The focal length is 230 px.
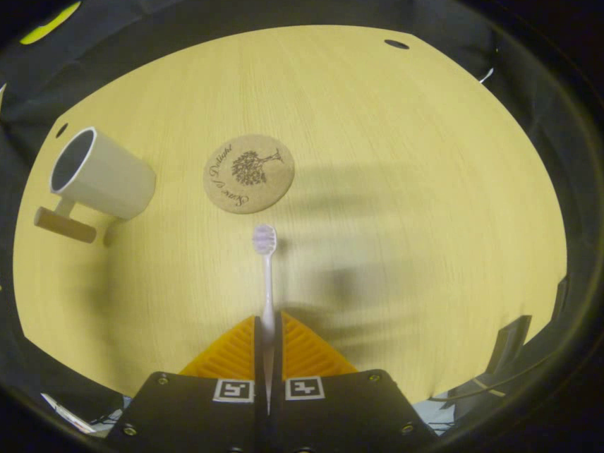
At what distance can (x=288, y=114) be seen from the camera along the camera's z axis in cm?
25.9

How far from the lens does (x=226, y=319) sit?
19.1 centimetres

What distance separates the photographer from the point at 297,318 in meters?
0.189

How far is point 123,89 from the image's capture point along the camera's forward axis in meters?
0.358

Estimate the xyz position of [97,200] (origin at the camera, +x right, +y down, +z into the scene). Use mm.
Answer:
(-201, -36, 164)

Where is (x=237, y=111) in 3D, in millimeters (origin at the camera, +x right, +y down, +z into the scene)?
(-78, -179, 270)

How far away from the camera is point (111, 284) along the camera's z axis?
20.6 centimetres

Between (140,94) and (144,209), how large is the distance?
357 millimetres

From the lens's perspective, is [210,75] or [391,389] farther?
[210,75]

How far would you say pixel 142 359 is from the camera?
17.7cm

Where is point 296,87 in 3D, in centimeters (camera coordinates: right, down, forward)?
(0.3, -22.5, 27.7)

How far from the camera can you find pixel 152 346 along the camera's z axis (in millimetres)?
183

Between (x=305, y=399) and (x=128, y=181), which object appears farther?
(x=128, y=181)

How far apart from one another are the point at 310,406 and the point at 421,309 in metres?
0.167

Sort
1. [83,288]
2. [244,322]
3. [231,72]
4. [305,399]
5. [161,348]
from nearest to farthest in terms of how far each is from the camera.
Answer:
[305,399]
[244,322]
[161,348]
[83,288]
[231,72]

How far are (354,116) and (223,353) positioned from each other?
291mm

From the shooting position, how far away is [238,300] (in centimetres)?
19.6

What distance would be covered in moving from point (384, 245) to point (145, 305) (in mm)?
256

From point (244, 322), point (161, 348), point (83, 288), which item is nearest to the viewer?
point (244, 322)

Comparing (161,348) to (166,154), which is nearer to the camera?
(161,348)

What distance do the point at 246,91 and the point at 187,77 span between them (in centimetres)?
17.7

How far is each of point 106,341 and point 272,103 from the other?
42.5 cm

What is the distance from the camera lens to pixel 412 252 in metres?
0.199
